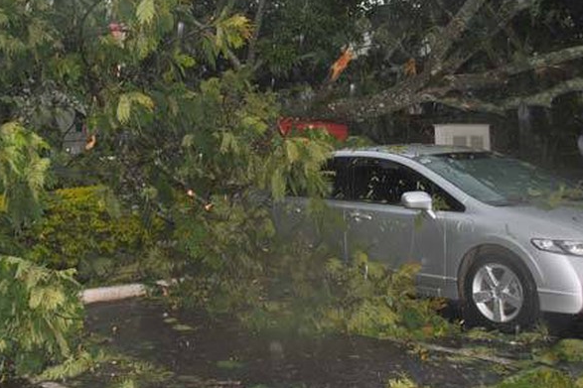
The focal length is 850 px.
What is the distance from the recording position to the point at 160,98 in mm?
5527

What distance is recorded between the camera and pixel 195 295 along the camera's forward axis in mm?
8103

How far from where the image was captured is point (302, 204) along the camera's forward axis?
8328mm

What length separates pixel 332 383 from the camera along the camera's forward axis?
5.57m

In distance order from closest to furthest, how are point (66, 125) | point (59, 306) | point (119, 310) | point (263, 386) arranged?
point (59, 306)
point (263, 386)
point (66, 125)
point (119, 310)

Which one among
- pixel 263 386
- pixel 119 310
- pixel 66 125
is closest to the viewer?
pixel 263 386

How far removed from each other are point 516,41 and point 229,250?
6.11 m

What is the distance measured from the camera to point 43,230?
8908mm

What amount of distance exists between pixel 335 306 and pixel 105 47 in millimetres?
3107

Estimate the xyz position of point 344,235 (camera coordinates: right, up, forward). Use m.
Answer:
(0.53, -0.42, 8.48)

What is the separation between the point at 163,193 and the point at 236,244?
1.02 m

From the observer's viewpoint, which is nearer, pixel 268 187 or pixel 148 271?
pixel 268 187

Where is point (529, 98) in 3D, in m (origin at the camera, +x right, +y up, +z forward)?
(2.78, 1.11, 9.86)

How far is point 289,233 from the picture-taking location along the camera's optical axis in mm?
8071

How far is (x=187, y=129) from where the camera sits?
19.1 feet

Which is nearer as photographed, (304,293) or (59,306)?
(59,306)

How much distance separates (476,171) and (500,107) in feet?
6.10

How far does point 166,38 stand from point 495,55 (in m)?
6.85

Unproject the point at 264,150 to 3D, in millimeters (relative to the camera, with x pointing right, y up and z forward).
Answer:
(-196, 320, 6191)

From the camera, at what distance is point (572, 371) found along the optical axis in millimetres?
5828

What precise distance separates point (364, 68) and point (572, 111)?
3.60m

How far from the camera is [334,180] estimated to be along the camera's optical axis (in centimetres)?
886

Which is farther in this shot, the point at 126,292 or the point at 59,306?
the point at 126,292
